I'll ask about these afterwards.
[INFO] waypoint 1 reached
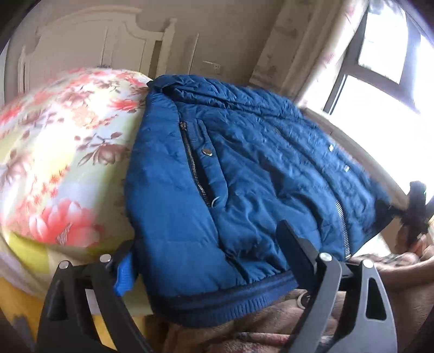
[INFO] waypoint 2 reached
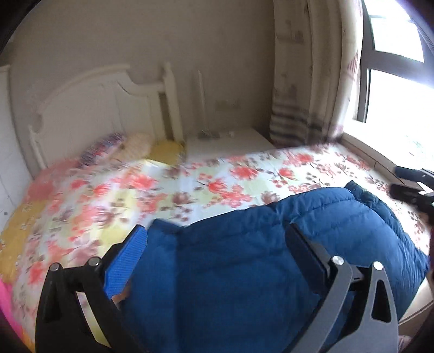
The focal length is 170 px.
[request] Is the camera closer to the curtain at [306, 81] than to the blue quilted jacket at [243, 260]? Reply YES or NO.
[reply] NO.
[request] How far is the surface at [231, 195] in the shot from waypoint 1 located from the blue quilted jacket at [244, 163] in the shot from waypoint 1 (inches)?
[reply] 2.2
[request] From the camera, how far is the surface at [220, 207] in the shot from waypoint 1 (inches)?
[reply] 5.4
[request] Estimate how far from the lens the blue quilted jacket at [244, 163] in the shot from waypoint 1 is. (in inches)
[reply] 7.6
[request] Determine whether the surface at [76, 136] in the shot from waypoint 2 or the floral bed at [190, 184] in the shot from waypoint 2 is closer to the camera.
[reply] floral bed at [190, 184] in the shot from waypoint 2
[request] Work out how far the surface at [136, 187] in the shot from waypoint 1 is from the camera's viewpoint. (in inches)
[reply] 4.9
